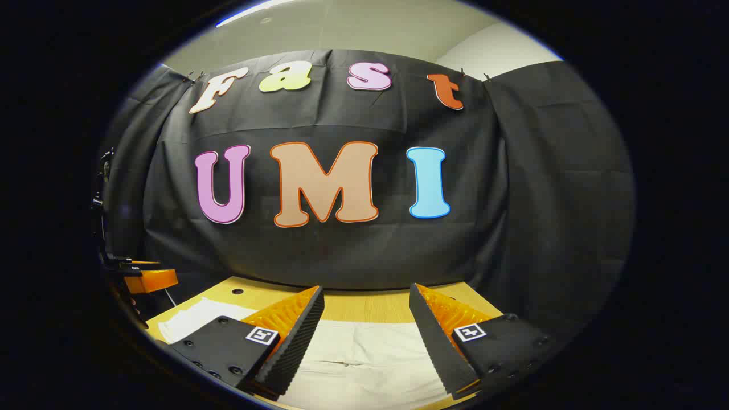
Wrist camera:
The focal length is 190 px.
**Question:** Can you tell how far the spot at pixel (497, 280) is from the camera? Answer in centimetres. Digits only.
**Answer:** 66.2

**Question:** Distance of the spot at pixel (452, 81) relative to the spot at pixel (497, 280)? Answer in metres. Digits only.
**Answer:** 1.234

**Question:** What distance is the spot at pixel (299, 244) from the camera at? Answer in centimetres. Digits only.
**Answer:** 57.8

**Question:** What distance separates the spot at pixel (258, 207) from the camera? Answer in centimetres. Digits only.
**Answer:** 53.6

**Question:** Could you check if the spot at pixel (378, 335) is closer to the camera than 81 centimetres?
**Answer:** Yes

